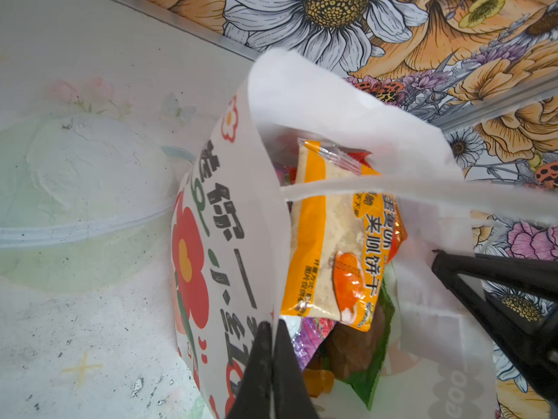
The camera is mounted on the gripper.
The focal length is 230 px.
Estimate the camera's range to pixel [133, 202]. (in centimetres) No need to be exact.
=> I'd estimate 29 cm.
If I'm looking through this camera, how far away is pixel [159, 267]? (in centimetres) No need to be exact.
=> I'd say 30 cm.
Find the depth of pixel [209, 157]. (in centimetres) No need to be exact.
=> Roughly 12 cm from the viewpoint.
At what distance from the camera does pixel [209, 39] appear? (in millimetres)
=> About 393 mm from the camera.
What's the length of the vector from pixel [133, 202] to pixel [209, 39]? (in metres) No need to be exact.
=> That's roughly 0.29 m.
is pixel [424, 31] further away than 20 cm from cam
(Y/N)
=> Y.
